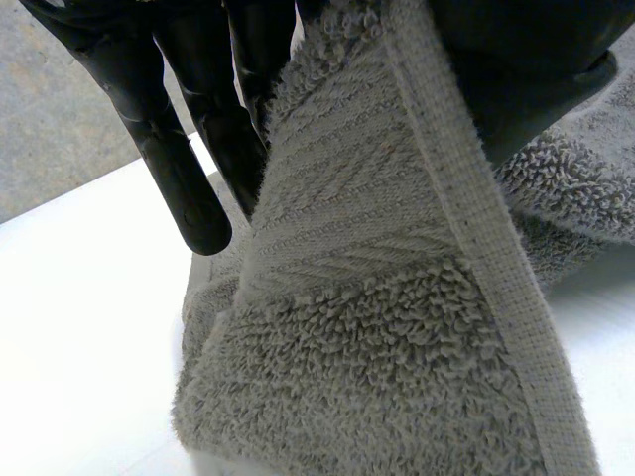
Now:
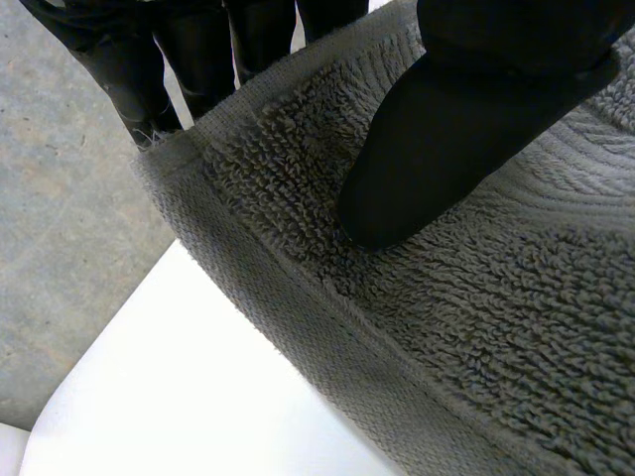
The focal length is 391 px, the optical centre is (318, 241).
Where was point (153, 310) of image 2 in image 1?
[69, 214]
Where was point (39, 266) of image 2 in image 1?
out of view
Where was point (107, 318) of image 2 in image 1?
[27, 207]
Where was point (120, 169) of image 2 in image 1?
[93, 97]
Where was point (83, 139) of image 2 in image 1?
[73, 61]
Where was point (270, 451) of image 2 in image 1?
[104, 322]
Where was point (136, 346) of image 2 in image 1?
[42, 234]
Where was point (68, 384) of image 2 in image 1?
out of view
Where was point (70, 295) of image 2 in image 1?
[4, 175]
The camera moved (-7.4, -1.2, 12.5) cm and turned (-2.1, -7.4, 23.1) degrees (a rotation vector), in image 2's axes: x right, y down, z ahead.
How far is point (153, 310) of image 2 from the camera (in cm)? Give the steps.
Match in image 1: (69, 214)
Lens distortion: small
Without the rotation = (69, 214) rotated by (2.1, 7.4, -23.1) degrees = (140, 286)
Disparity in y = 286 - 310 = -24 px
Pixels from centre = 286 - 241 = 45 px
Depth = (focal length * move down - pixels from centre * move ahead) / disparity = (391 * (-1.2) - 45 * 12.5) / (-24) = (-469.2 - 562.5) / (-24) = -1031.7 / (-24) = 43.0 cm
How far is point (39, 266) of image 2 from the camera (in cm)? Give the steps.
Match in image 1: out of view, so can't triangulate
Estimated depth ~ 44.2 cm
